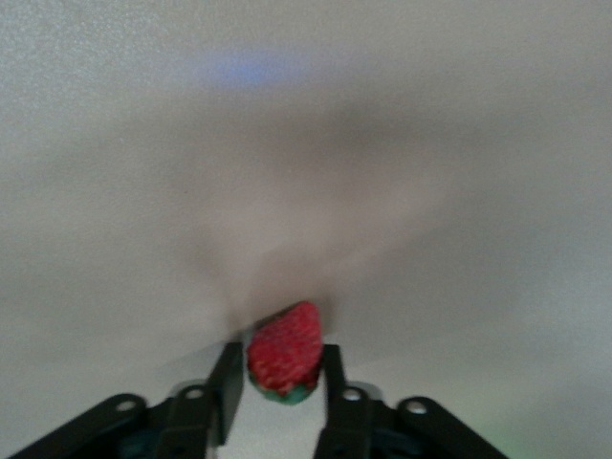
The small red strawberry measures 3 centimetres across.
